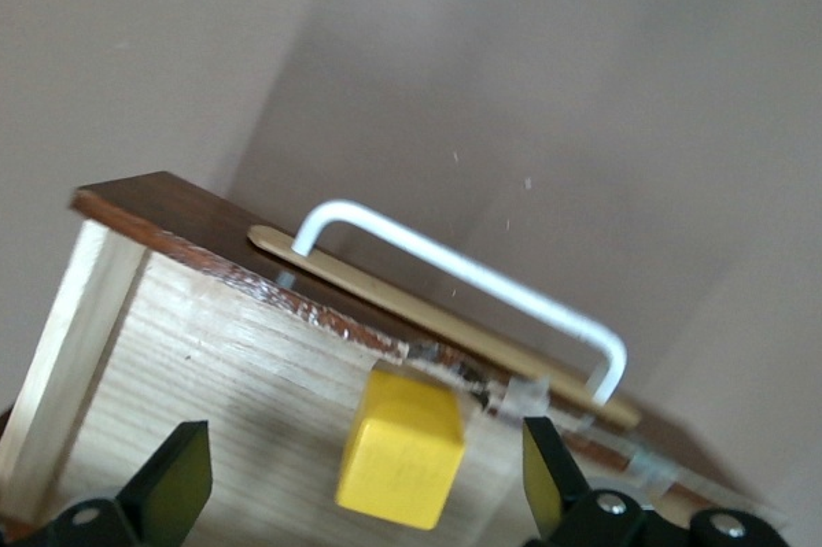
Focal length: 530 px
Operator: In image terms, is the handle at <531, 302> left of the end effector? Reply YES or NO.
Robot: NO.
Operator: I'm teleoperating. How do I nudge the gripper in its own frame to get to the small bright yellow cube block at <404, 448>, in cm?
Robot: right: 1.2, down: 4.1, forward: 6.3
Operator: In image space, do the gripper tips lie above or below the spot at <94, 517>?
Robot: Above.
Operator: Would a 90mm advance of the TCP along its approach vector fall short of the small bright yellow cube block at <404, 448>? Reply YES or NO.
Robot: NO.
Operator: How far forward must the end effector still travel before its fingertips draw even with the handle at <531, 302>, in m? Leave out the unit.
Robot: 0.076
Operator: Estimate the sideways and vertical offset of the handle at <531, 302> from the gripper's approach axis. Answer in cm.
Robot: right: 6.9, up: 2.1
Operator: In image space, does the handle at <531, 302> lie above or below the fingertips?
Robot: Above.
